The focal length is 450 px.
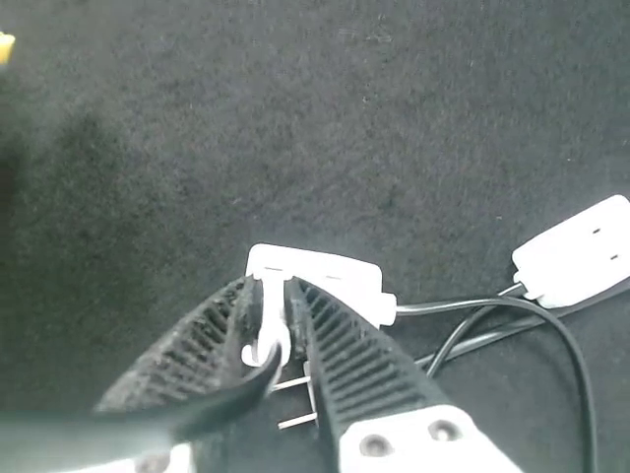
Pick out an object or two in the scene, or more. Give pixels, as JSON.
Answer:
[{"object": "small white two-prong plug", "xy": [264, 333]}, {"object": "white rectangular socket block", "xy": [326, 273]}]

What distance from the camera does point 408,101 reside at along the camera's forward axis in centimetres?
20.3

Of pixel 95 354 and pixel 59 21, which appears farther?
pixel 59 21

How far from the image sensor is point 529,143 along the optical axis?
0.674ft

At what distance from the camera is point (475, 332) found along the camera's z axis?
0.177 m

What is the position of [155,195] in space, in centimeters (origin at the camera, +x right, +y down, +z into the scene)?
(-6.1, -1.3, 17.6)

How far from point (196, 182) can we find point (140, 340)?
6.3 cm

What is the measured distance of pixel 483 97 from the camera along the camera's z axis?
209mm

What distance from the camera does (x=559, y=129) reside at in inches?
8.26

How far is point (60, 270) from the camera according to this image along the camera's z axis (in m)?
0.164

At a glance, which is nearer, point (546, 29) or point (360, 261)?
point (360, 261)

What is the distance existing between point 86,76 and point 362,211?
0.127 m

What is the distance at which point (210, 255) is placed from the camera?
0.172m

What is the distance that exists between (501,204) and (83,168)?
17.3 centimetres

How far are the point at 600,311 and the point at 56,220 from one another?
0.724 feet

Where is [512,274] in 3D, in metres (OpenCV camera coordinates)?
(0.084, 0.019, 0.187)

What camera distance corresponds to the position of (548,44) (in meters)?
0.223

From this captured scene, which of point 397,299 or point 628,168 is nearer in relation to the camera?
point 397,299
